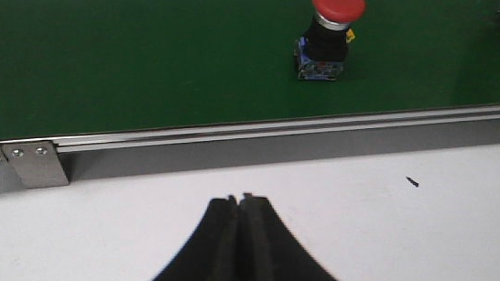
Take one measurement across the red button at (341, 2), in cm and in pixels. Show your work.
Real span ≈ 3.7 cm
Edge pixels: (312, 2), (364, 2)
Apparent span = 364 − 312 = 52 px
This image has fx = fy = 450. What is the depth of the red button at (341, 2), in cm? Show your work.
Depth = focal length × real span ÷ apparent span = 450 × 3.7 ÷ 52 = 32.0 cm
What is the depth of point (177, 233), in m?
0.359
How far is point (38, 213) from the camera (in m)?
0.356
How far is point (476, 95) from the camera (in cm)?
38.0
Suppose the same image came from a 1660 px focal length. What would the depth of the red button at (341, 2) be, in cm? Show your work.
Depth = focal length × real span ÷ apparent span = 1660 × 3.7 ÷ 52 = 118.1 cm
